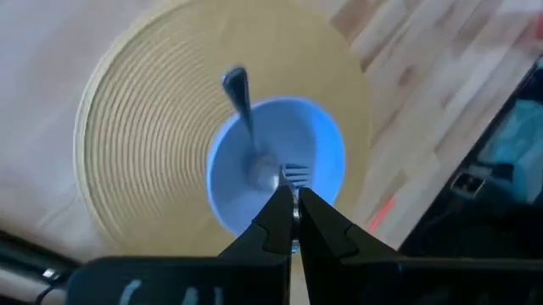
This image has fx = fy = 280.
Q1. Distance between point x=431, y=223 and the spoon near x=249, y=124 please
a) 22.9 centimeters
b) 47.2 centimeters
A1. b

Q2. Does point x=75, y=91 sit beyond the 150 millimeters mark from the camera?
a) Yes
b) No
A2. a

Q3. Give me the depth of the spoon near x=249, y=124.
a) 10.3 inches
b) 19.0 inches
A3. a

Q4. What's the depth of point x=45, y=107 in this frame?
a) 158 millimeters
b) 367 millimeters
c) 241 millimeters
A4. c

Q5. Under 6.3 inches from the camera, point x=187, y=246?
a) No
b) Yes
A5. a

